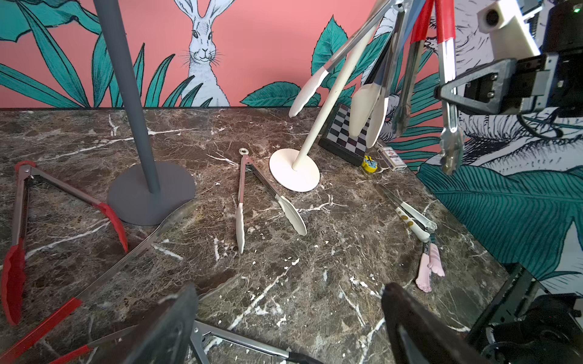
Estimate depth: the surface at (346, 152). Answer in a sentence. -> It's about 0.618 m away.
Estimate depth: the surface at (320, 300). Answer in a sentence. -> It's about 0.357 m away.
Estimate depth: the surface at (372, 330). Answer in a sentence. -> It's about 0.353 m away.
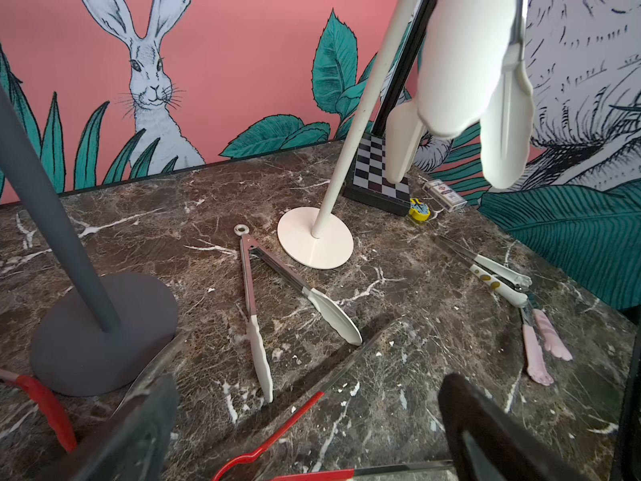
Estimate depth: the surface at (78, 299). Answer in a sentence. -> It's about 0.304 m away.
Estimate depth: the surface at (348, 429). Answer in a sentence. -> It's about 0.305 m away.
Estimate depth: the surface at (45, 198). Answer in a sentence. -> It's about 0.171 m away.
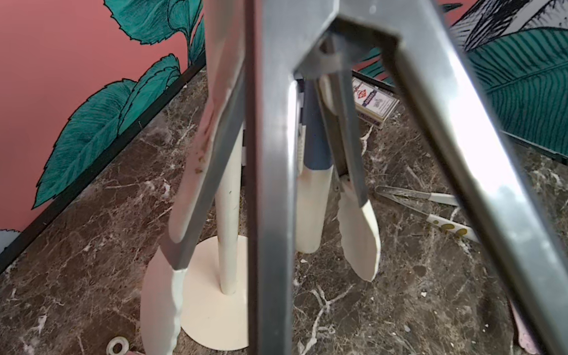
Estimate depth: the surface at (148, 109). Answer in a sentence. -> It's about 0.607 m away.
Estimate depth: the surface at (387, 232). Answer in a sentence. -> It's about 0.486 m away.
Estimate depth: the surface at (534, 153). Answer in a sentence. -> It's about 0.595 m away.
